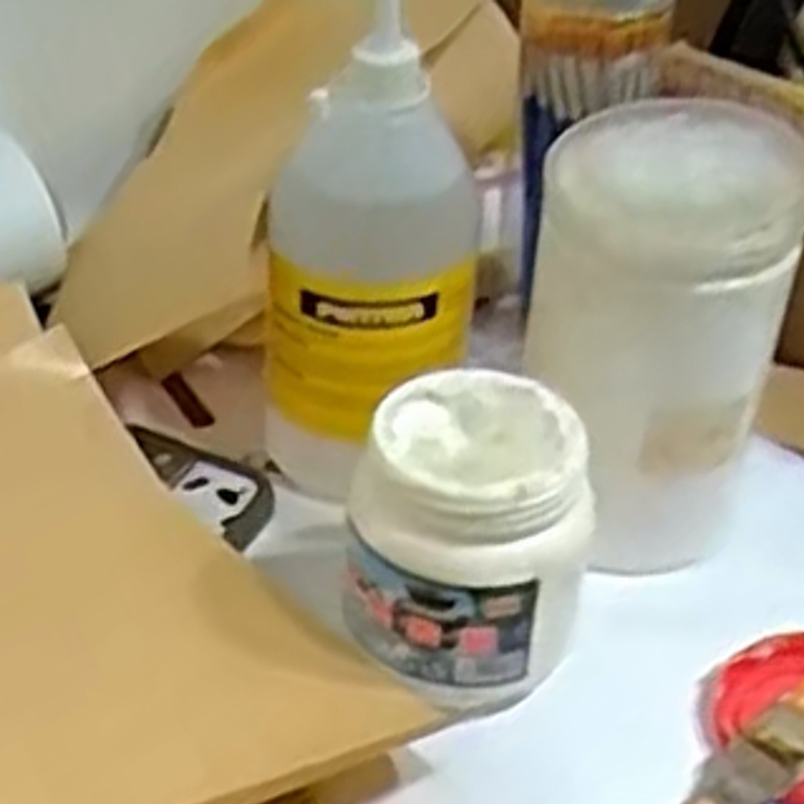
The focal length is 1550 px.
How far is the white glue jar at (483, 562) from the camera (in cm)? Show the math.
Edge pixels: (467, 367), (467, 714)
True size ≈ 11.4 cm
Size in the image = 714 − 367 = 347 px
Depth = focal length × true size ÷ size in the image = 1550 × 11.4 ÷ 347 = 50.9 cm
